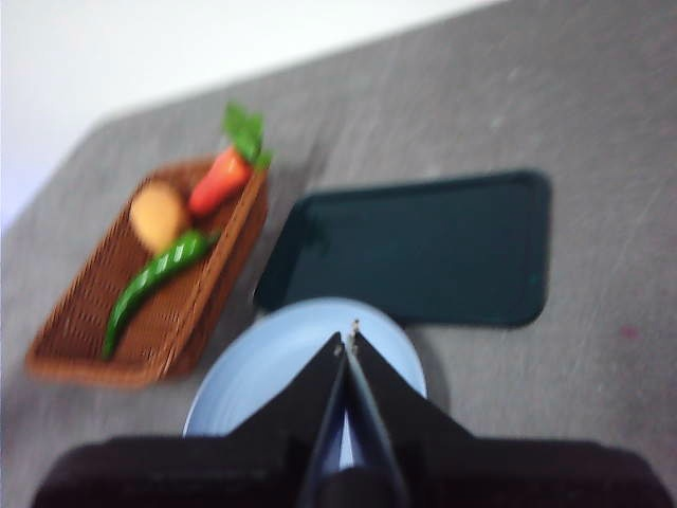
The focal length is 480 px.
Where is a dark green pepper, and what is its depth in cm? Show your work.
Location: (188, 249)
Opposite edges: (104, 336), (200, 232)
Apparent size = √((200 - 104)² + (336 - 232)²) = 142 px
Actual size ≈ 14.9 cm
Depth = focal length × actual size / apparent size = 480 × 14.9 / 142 = 50.4 cm
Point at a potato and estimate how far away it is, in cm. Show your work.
Location: (159, 214)
Opposite edges: (138, 235), (179, 194)
Apparent size = √((179 - 138)² + (235 - 194)²) = 58 px
Actual size ≈ 6.5 cm
Depth = focal length × actual size / apparent size = 480 × 6.5 / 58 = 53.8 cm
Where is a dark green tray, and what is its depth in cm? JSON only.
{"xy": [447, 251], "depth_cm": 41.7}
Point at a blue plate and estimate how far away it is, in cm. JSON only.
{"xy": [271, 351], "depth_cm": 42.0}
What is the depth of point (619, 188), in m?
0.39
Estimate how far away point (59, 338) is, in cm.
49.6
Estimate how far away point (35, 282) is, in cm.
68.1
